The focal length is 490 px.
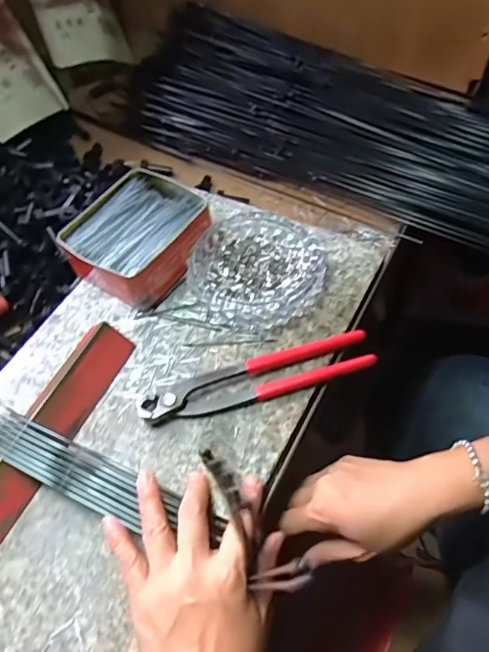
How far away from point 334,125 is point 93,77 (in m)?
0.379

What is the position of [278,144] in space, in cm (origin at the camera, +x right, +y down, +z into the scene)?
(4.1, -21.1, 59.5)

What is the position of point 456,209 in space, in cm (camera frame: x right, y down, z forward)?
(21.9, -11.9, 51.2)

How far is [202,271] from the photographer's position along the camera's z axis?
0.462 meters

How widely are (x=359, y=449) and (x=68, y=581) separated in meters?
0.660

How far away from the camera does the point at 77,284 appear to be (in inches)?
19.74

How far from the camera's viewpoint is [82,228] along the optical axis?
48.1 cm

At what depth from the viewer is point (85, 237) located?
18.71 inches

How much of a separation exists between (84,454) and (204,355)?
13.1 cm

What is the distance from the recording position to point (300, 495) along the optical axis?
38.8 centimetres

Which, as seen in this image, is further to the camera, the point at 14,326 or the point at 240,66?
the point at 240,66

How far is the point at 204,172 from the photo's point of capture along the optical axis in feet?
2.057

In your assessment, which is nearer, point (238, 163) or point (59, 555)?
point (59, 555)

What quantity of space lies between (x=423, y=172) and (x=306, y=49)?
0.273 metres

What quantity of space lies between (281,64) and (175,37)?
0.541ft

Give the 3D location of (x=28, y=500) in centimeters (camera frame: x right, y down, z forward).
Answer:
(-16.5, 13.4, 36.6)

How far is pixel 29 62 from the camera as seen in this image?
0.664 m

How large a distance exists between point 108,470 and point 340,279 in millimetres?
274

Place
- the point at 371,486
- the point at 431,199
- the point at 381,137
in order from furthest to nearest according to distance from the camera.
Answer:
the point at 381,137
the point at 431,199
the point at 371,486

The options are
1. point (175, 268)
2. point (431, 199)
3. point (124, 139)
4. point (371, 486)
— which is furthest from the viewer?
point (124, 139)

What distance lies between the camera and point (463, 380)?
0.552 meters

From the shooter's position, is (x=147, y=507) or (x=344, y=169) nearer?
(x=147, y=507)

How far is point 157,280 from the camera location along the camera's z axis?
465 millimetres
